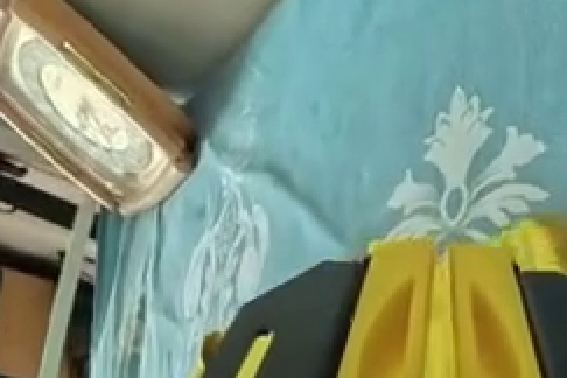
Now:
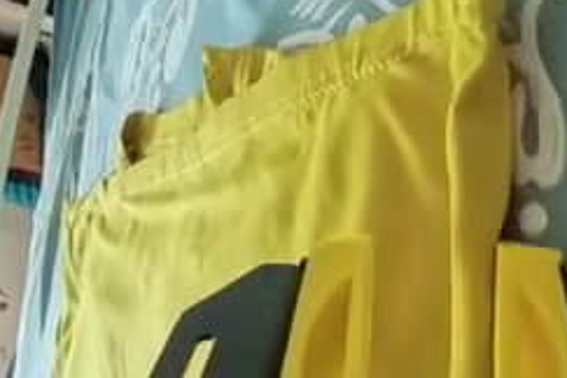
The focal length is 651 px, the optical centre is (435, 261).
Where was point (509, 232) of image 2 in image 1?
out of view
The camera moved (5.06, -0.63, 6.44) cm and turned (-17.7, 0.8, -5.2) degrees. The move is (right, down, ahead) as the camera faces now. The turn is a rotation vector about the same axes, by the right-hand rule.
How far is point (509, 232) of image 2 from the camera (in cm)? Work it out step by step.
In image 1: out of view, so can't triangulate
Estimated depth ≈ 22.1 cm
